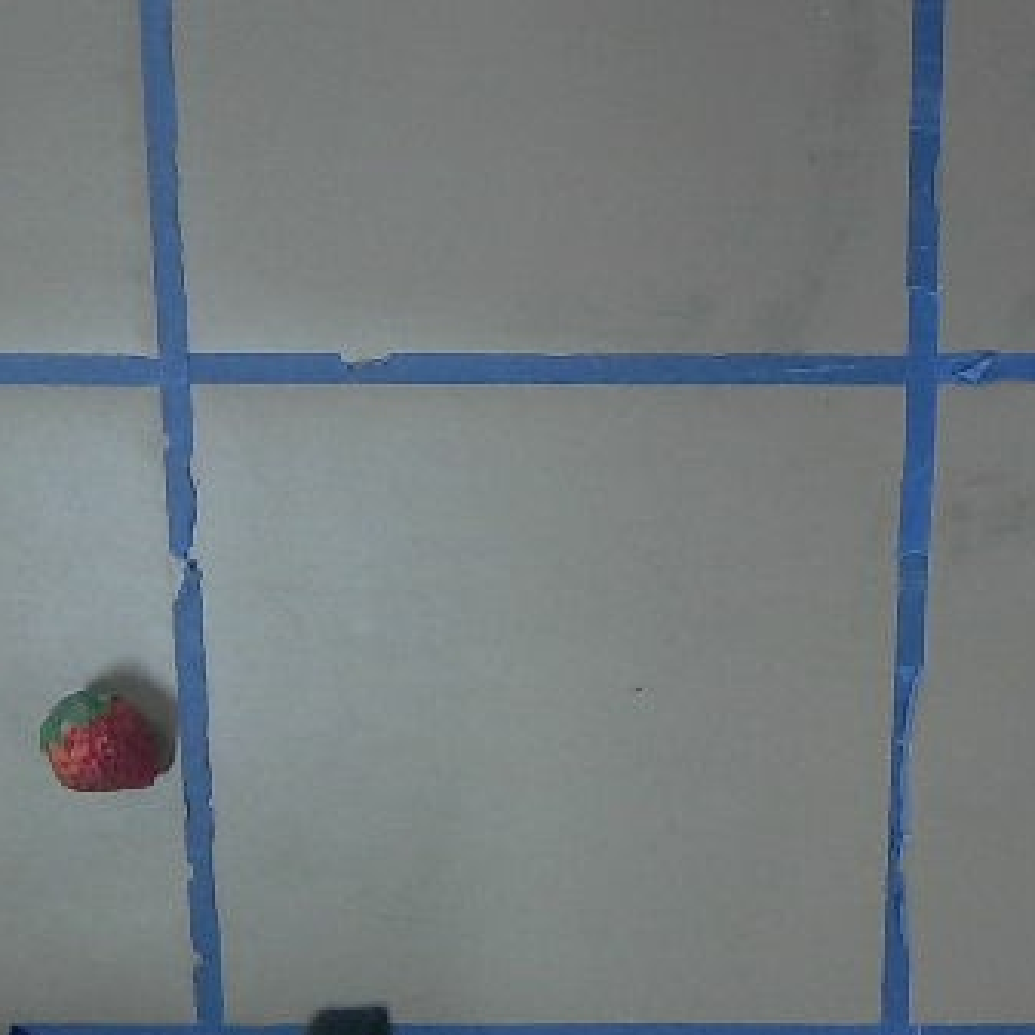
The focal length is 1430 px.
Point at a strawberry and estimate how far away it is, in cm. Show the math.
Position in the image: (102, 747)
Edges: (74, 696), (124, 787)
Size in the image = sqrt((124 - 74)^2 + (787 - 696)^2) = 104 px
Actual size ≈ 3.4 cm
Distance from the camera = focal length * actual size / size in the image = 1430 * 3.4 / 104 = 46.8 cm
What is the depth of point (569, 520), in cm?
47.5
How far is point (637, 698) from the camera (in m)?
0.486
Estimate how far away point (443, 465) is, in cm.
47.1
